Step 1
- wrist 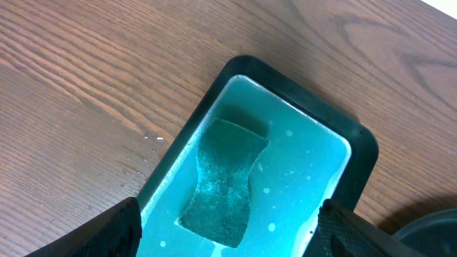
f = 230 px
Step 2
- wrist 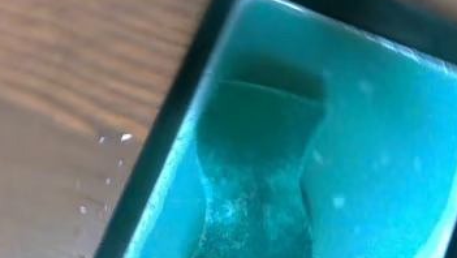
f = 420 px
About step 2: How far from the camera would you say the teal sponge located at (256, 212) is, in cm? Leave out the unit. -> 21.8
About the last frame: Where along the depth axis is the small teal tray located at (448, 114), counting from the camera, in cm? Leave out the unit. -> 25.2
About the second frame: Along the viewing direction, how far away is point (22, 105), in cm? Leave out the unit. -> 26.3
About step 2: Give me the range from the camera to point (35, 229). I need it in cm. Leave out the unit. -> 25.2
